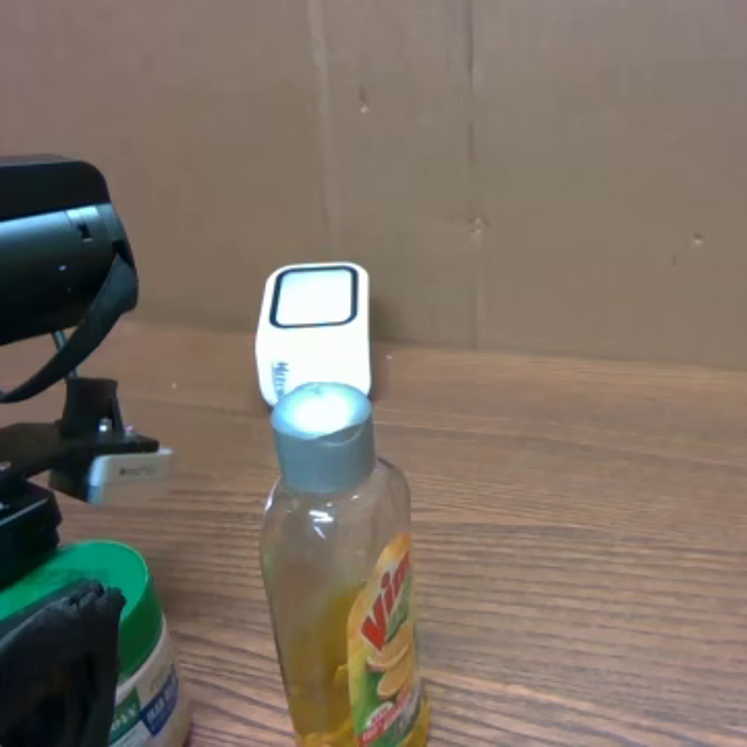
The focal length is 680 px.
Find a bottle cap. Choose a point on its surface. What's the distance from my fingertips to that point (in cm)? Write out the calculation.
Where the fingertips would meet: pixel (469, 617), depth ≈ 9.5 cm
Bottle cap: pixel (322, 411), depth ≈ 20.6 cm
Forward = object depth - fingertip depth = 20.6 - 9.5 = 11.1 cm
Right of the fingertips ≈ -4.5 cm
Down from the fingertips ≈ -2.2 cm
Straight-line distance = sqrt(forward^2 + right^2 + down^2) = sqrt(11.1^2 + (-4.5)^2 + (-2.2)^2) = 12.2 cm
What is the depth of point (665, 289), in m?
0.586
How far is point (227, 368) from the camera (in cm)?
63.4
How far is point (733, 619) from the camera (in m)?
0.338
